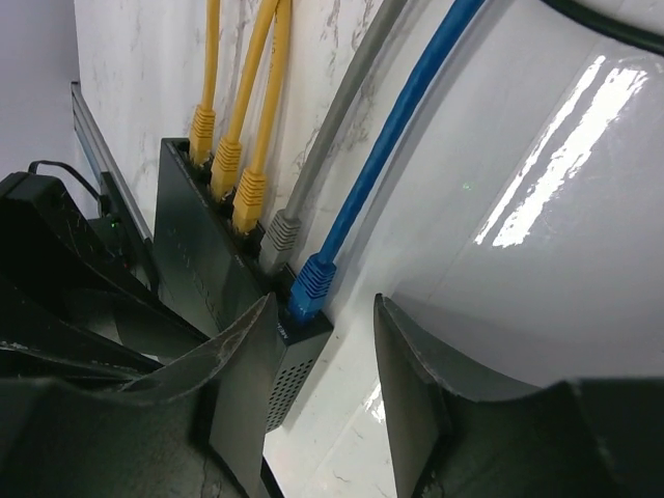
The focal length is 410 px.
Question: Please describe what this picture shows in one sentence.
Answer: A dark gripper is held over a pale, marbled surface next to a black box with yellow, grey and blue cables plugged into it.

Question: What is the remaining forward travel for the fingers to reach the blue plug near (311, 288)?
Answer: About 12 millimetres, forward only.

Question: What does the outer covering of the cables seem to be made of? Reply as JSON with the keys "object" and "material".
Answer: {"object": "cable covering", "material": "plastic"}

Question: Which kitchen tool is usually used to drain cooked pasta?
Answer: A colander

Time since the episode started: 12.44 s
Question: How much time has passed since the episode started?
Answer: 12.44 seconds

